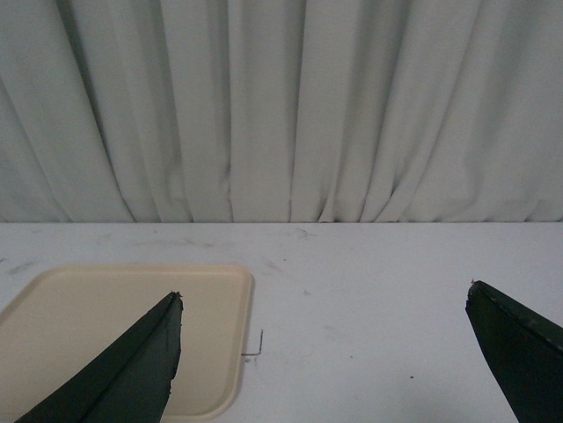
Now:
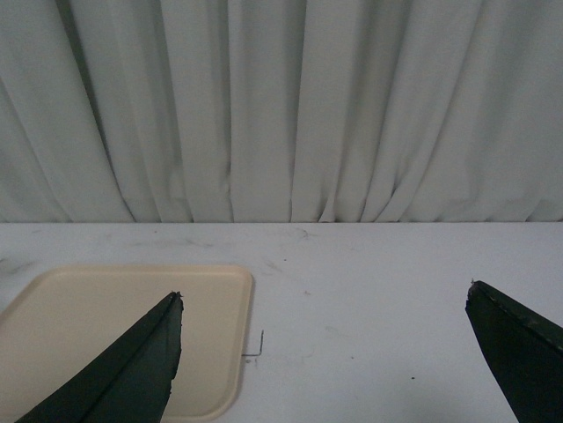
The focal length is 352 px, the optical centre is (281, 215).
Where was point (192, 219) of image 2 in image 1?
[191, 219]
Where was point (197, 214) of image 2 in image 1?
[197, 214]
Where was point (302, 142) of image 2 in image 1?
[301, 142]
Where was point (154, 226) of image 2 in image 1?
[154, 225]
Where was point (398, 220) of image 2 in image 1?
[398, 220]
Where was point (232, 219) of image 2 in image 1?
[232, 219]
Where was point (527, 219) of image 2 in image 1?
[526, 220]
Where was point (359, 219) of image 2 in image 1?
[358, 219]
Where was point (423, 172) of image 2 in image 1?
[422, 172]
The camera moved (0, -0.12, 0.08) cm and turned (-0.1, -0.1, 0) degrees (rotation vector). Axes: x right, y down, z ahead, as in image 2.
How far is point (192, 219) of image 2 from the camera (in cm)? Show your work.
Same point in image 1: (191, 219)
Lens distortion: small
Corrected for the turn = (191, 219) rotated by (0.1, 0.1, 0) degrees = (192, 218)
Disparity in y = 218 - 219 = -1 px, too small to triangulate
Depth by eye ~ 63.2 cm
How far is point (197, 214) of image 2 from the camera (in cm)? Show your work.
Same point in image 1: (197, 214)
Lens distortion: small
Corrected for the turn = (197, 214) rotated by (0.1, 0.1, 0) degrees = (198, 213)
Disparity in x = 198 - 197 = 1 px, too small to triangulate
Depth by eye ~ 61.6 cm
